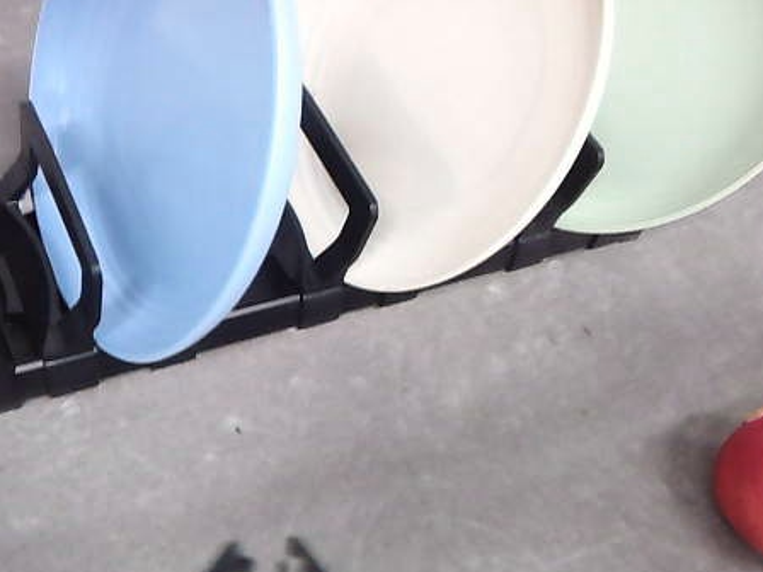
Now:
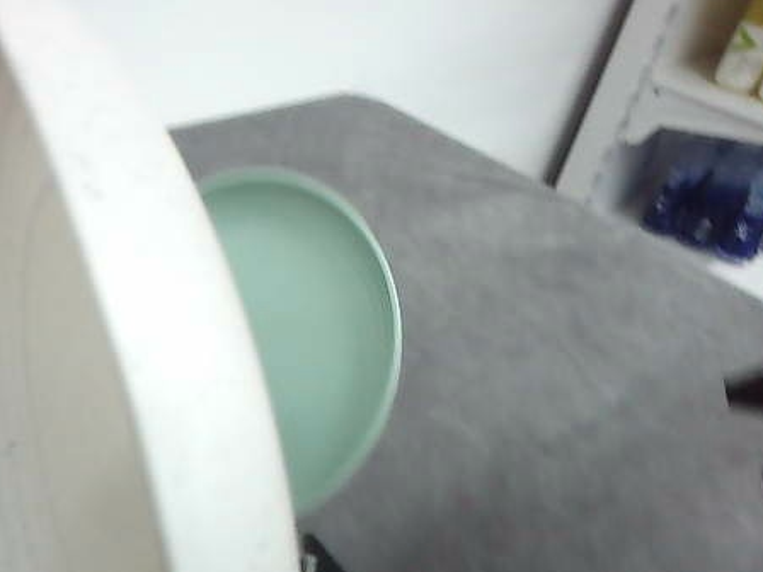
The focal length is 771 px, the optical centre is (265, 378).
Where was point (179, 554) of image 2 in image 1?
moved
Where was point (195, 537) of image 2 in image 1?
moved
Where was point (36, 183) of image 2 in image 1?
out of view
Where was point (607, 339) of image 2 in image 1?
out of view
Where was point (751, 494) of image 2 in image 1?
out of view
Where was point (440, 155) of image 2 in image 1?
out of view
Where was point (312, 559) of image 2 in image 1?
on the gripper
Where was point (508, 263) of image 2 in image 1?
out of view
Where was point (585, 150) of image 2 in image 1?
out of view
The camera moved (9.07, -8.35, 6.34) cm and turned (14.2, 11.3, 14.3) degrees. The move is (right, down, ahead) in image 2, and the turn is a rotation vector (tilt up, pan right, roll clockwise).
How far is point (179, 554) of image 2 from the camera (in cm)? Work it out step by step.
Same point in image 1: it moved, so can't triangulate
Depth by eye: about 7.3 cm
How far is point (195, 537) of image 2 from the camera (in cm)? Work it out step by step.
Same point in image 1: it moved, so can't triangulate
Depth by eye: about 7.4 cm
